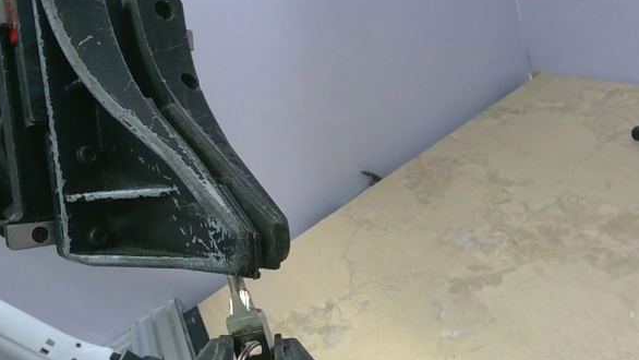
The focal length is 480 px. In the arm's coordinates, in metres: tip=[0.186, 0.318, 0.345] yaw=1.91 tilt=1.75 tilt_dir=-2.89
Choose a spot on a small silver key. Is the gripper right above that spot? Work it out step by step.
Small silver key: at (245, 323)
Where the gripper would land: (255, 329)
Gap right in the image ≈ 0.001 m
Gap up in the image ≈ -0.004 m
Image right, in the arm's axes = (cos(yaw), sin(yaw)) = (cos(1.91), sin(1.91)) = (-0.333, 0.943)
Image up, in the arm's axes = (-sin(yaw), cos(yaw)) = (-0.943, -0.333)
Move = gap right × image right + gap up × image up = 0.001 × (-0.333, 0.943) + (-0.004) × (-0.943, -0.333) = (0.003, 0.002) m
New position = tip + move = (0.186, 0.318) + (0.003, 0.002) = (0.189, 0.320) m
Distance to move = √(0.003² + 0.002²) = 0.004 m
Lined up (within 0.02 m)? 0.004 < 0.02, so yes
